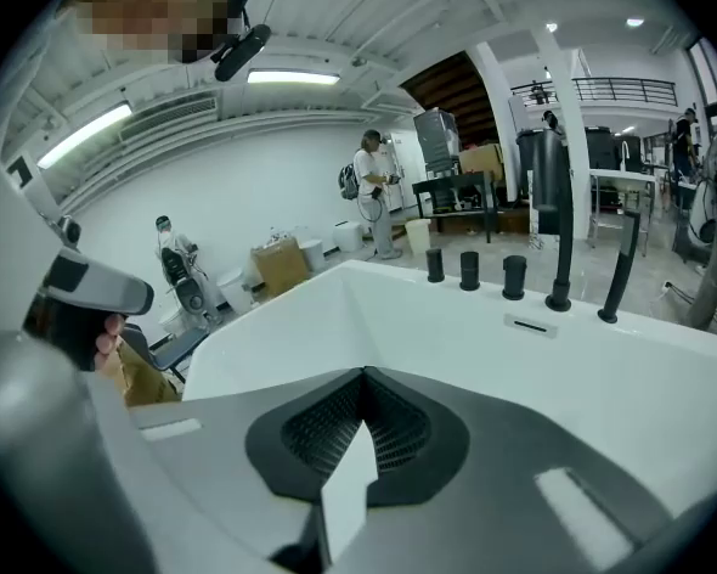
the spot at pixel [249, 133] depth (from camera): 2.13 m
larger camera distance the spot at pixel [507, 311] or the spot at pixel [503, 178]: the spot at pixel [503, 178]
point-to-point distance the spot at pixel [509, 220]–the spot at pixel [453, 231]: 0.85 m
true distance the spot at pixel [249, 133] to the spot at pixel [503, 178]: 3.83 m
